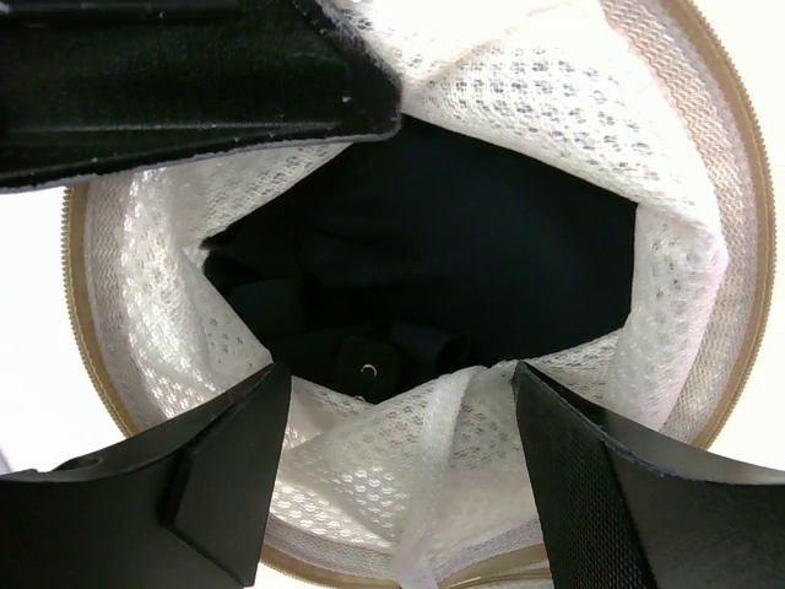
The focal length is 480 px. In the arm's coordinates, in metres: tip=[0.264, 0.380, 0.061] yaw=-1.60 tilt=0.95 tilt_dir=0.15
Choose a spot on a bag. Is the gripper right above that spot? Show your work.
Bag: pixel (407, 490)
Spot straight below the gripper: (397, 360)
Gap right in the image ≈ 0.005 m
Gap up in the image ≈ -0.037 m
Image right, in the arm's axes = (cos(yaw), sin(yaw)) = (cos(-1.60), sin(-1.60)) = (-0.029, -1.000)
Image up, in the arm's axes = (-sin(yaw), cos(yaw)) = (1.000, -0.029)
Move = gap right × image right + gap up × image up = 0.005 × (-0.029, -1.000) + (-0.037) × (1.000, -0.029) = (-0.037, -0.004) m
New position = tip + move = (0.264, 0.380) + (-0.037, -0.004) = (0.227, 0.376) m
Length of the move = √((-0.037)² + (-0.004)²) = 0.037 m
Lined up (within 0.02 m)? 0.037 ≥ 0.02, so no
